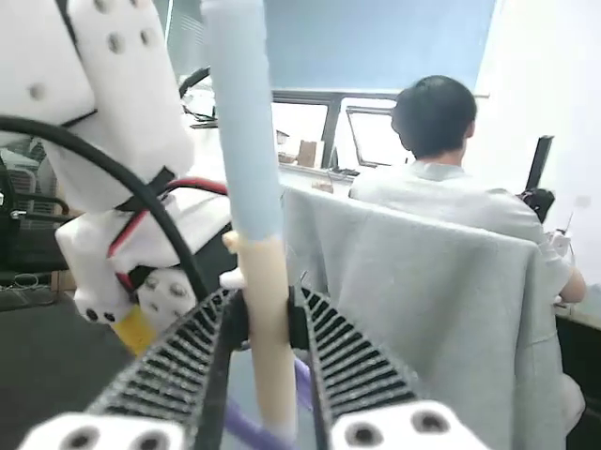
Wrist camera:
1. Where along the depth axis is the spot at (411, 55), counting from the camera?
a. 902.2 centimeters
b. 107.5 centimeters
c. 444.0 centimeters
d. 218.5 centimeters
d
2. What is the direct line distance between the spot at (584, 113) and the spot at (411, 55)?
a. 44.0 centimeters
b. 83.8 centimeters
b
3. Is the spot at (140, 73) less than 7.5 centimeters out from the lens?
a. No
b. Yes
a
